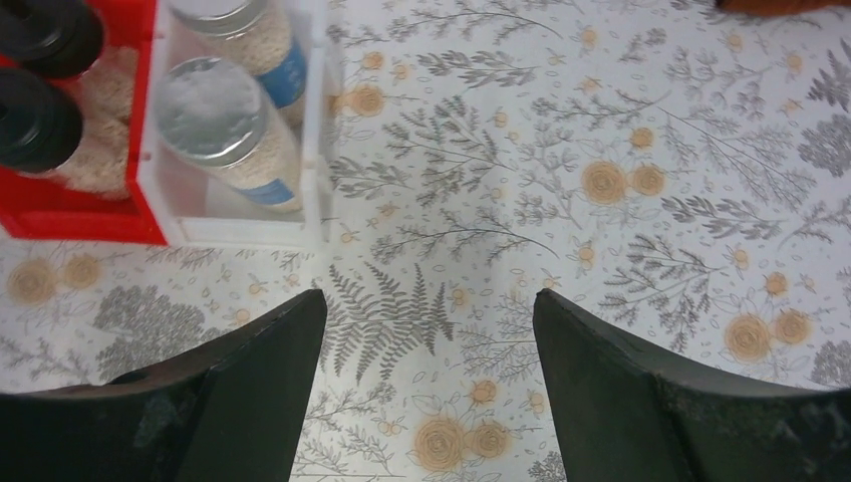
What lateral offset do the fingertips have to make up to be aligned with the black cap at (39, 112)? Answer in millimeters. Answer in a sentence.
Centering the tool tip on the black cap at (39, 112) calls for a sideways translation of 239 millimeters left.
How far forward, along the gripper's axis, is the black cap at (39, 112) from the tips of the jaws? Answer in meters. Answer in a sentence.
The black cap at (39, 112) lies ahead of the gripper tips, along the gripper axis, by 0.150 meters.
